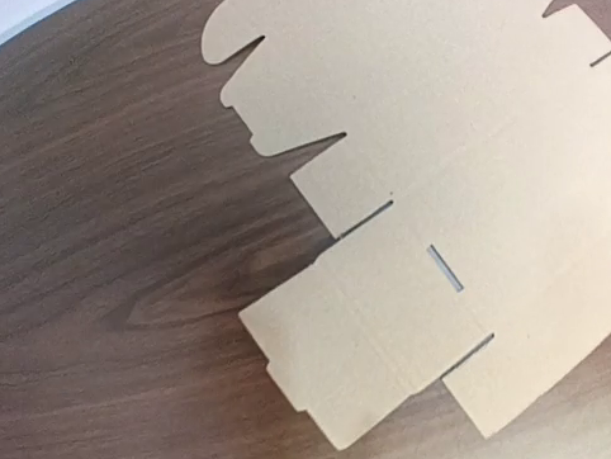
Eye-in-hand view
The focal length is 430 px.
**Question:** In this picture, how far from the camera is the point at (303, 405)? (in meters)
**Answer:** I'd estimate 0.211 m.

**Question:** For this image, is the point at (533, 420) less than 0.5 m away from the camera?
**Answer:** yes

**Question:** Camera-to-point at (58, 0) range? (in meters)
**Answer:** Roughly 0.292 m.

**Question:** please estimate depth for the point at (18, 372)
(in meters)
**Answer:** About 0.233 m.

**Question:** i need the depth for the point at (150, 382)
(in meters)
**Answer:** About 0.224 m from the camera.

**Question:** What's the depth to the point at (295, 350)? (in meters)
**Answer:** Close to 0.217 m.

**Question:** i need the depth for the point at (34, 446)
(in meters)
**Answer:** It's 0.222 m away.

